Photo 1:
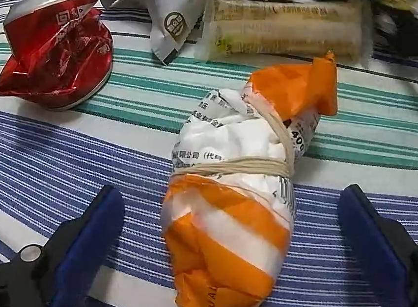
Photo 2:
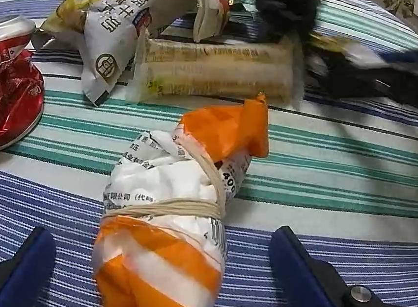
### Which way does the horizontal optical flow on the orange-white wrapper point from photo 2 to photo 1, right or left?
right

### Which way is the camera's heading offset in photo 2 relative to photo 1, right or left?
right

